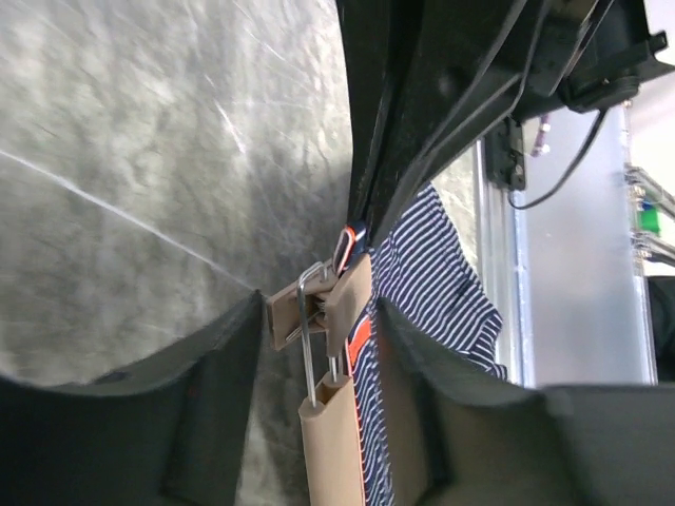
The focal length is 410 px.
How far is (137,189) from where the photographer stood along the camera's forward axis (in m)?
0.201

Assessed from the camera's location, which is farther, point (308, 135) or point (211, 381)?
point (308, 135)

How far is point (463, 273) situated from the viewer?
36.8cm

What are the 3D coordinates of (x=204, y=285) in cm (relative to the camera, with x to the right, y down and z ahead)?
(-7.0, 1.6, 21.8)

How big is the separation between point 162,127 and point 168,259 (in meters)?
0.069

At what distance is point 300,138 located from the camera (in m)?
0.270

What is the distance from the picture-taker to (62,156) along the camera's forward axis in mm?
182

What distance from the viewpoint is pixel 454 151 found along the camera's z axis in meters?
0.156

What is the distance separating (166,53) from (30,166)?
9.1cm

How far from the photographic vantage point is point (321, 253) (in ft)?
0.889

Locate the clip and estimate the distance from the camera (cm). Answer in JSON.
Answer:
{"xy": [316, 306], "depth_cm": 16.2}

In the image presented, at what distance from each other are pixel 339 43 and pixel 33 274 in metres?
0.248

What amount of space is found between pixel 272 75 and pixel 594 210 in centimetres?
56.9

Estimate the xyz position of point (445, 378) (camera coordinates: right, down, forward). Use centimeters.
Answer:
(2.0, 2.3, 7.7)

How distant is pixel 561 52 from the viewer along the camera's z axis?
0.117m

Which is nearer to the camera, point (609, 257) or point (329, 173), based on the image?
point (329, 173)

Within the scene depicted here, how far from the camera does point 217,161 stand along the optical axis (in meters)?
0.231

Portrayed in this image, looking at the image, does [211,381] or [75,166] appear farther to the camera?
[75,166]
